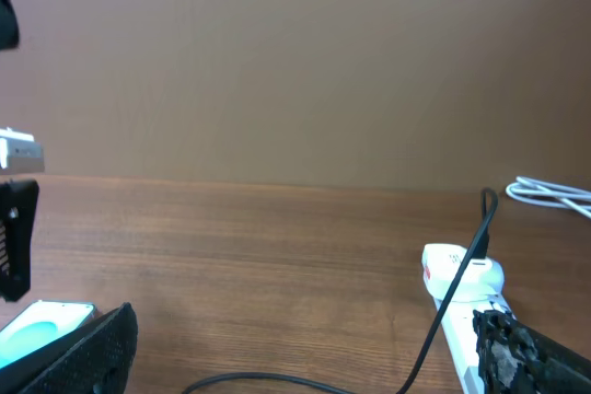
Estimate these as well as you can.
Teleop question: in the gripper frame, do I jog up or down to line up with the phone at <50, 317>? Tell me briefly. Move down.
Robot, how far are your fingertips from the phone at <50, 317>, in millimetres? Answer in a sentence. The gap from the gripper tips to the phone at <50, 317> is around 353 millimetres.
